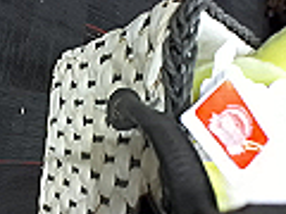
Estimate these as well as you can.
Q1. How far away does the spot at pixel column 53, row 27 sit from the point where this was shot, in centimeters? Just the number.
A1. 61.2

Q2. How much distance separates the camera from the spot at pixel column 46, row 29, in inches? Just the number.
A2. 23.5

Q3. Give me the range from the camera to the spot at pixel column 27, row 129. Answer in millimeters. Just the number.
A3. 544

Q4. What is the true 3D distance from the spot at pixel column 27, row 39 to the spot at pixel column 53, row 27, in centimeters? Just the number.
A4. 9.0

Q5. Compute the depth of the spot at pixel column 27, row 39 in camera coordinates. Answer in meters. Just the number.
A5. 0.558

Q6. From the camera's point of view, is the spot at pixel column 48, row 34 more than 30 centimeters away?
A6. yes

